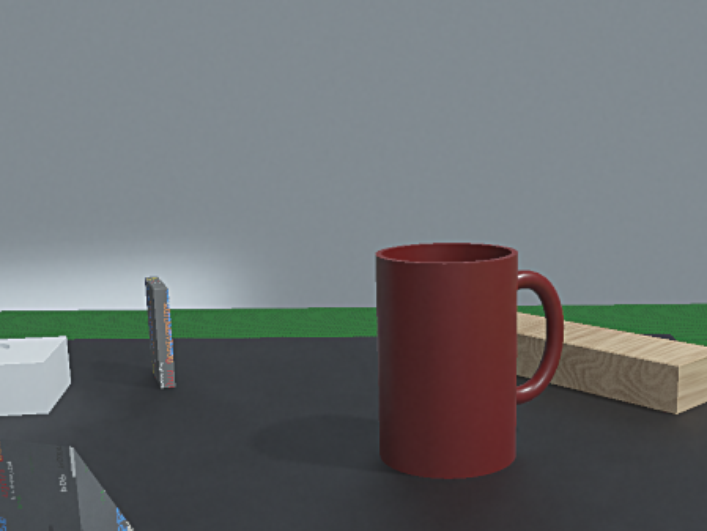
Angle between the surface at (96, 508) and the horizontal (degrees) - 90 degrees
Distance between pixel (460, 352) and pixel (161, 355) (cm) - 24.9 cm
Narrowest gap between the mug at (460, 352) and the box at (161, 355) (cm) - 18.1 cm
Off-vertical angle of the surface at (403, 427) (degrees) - 0 degrees
